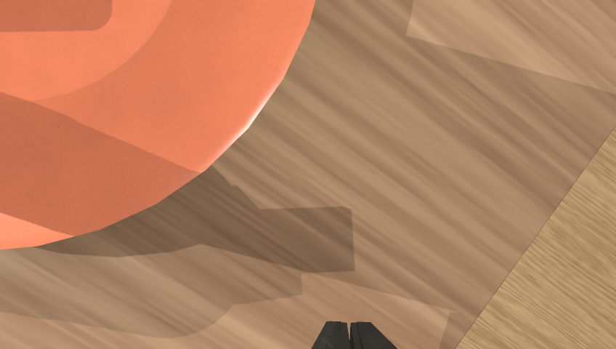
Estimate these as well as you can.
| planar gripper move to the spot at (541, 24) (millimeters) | 73 to the right and 93 up |
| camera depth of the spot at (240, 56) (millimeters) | 111 |
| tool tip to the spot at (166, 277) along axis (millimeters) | 26 |
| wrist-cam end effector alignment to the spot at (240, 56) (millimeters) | 31 to the left and 80 up |
